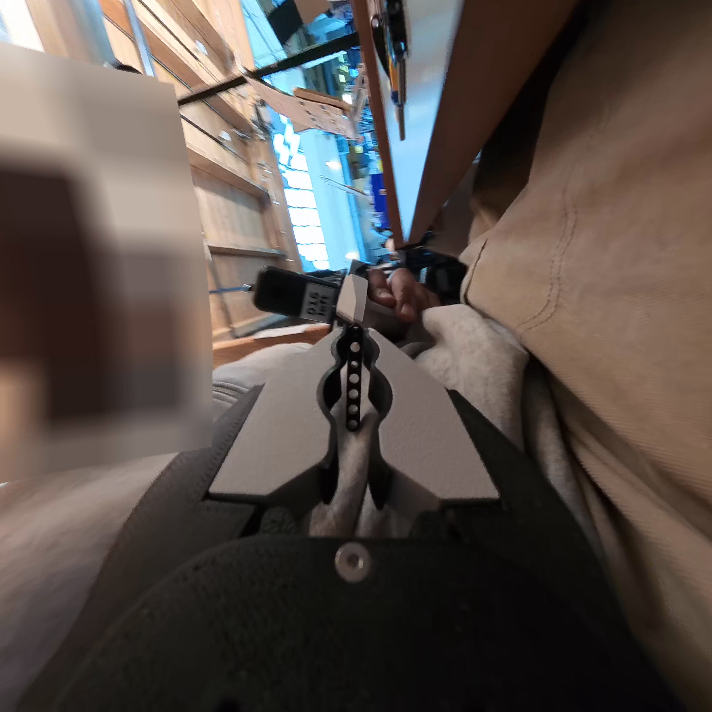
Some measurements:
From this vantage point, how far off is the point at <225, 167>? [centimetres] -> It's roughly 477.3 centimetres from the lens.
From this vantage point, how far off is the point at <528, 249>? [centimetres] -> It's roughly 14.3 centimetres from the lens.
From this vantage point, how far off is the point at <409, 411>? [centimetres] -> It's roughly 8.6 centimetres from the lens.
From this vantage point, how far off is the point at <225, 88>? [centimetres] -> It's roughly 152.0 centimetres from the lens.
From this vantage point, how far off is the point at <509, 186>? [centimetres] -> It's roughly 21.6 centimetres from the lens.
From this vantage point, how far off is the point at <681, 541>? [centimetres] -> It's roughly 6.5 centimetres from the lens.
